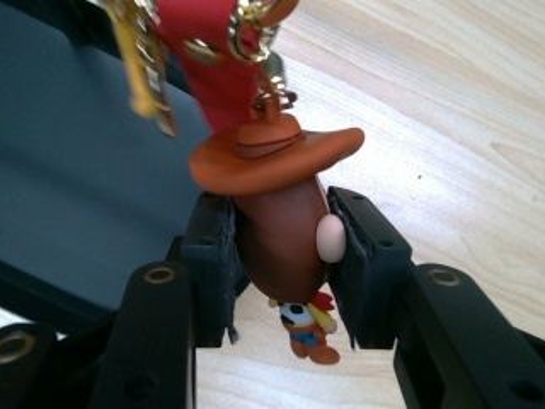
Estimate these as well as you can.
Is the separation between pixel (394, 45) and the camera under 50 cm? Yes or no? Yes.
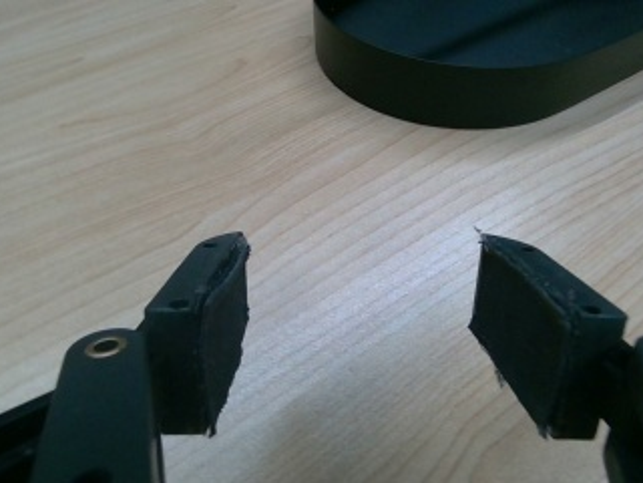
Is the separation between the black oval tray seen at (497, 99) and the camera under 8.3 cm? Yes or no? No.
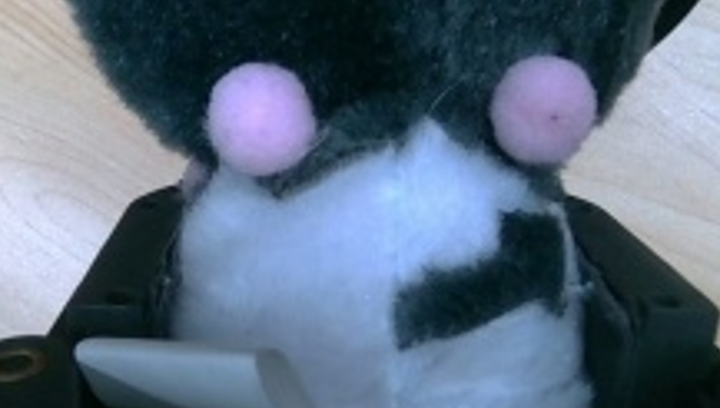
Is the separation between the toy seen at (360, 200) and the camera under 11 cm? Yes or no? Yes.
